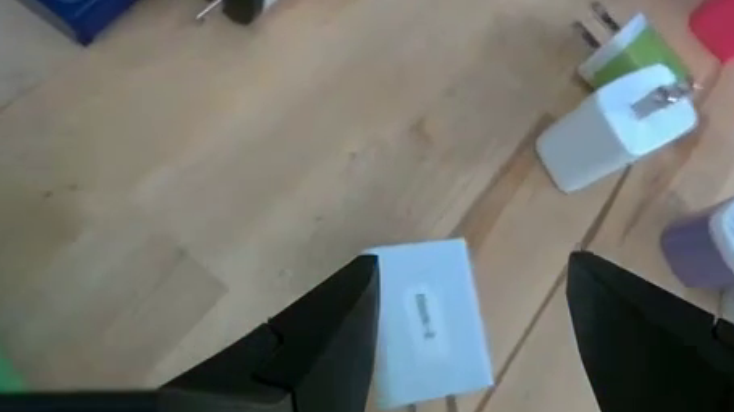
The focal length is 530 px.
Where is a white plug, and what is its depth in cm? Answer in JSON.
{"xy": [426, 341], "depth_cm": 16.3}
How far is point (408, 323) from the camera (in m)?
0.163
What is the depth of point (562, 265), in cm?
20.5
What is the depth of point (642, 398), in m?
0.077
